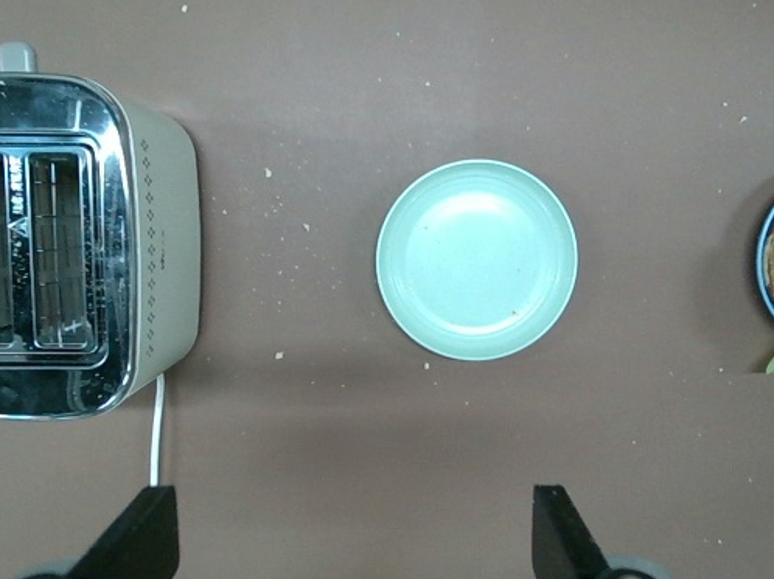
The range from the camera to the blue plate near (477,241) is 23.9 inches.
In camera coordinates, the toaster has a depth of 17.3 inches.
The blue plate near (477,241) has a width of 7.8 inches.
